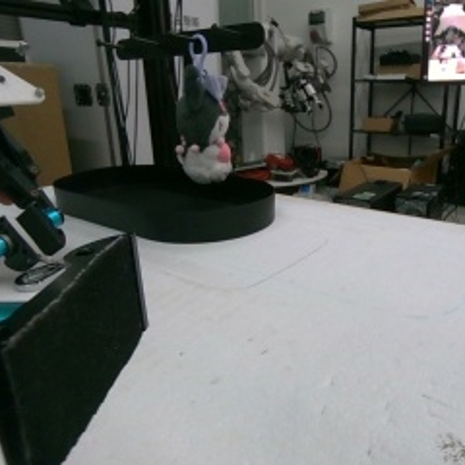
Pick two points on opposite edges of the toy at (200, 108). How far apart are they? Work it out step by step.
Real size: about 5.2 cm
Endpoints: (177, 110), (223, 108)
Size in pixels = sqrt((223 - 177)^2 + (110 - 108)^2) = 46 px
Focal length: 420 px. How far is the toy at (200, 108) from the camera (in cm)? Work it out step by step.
Distance = focal length * real size / size in pixels = 420 * 5.2 / 46 = 47.5 cm
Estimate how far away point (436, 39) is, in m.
1.586
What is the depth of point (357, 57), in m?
3.241
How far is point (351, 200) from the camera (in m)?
1.673
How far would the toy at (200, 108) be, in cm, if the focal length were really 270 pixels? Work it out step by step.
Distance = focal length * real size / size in pixels = 270 * 5.2 / 46 = 30.5 cm
